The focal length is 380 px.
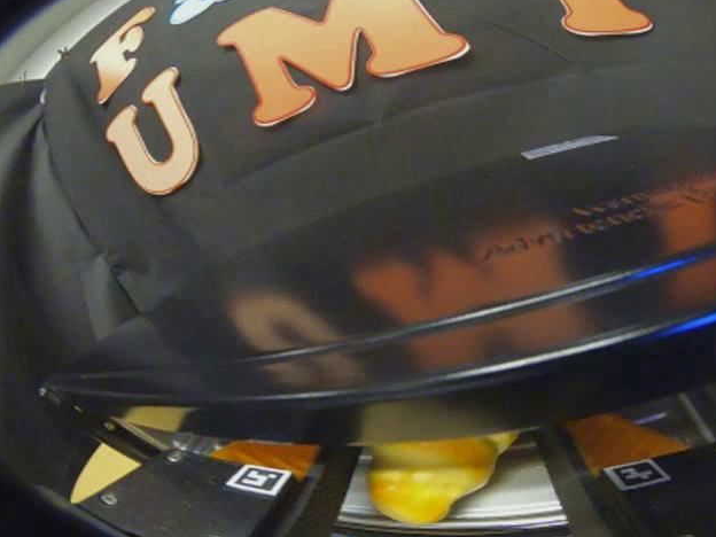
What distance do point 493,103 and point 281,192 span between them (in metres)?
0.417

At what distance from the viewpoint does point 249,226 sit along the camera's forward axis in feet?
2.480

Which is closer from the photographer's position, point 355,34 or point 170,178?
point 355,34

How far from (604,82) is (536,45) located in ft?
0.422

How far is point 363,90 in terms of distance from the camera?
21.90 inches

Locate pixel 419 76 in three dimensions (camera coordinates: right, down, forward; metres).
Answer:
(0.079, -0.350, 0.519)

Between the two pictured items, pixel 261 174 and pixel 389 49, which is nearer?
pixel 389 49

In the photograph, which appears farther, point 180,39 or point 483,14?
point 180,39

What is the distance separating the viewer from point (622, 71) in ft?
1.331

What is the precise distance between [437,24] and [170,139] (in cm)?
59.2

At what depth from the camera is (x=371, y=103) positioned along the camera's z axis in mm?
565

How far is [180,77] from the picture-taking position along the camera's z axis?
627 millimetres

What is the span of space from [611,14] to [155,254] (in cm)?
113.4

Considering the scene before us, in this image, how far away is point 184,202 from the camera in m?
0.776

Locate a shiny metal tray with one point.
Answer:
(507,505)

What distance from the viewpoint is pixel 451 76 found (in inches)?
19.87

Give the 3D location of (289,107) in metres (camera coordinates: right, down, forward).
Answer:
(-0.136, -0.321, 0.604)

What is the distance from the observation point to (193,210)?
779mm
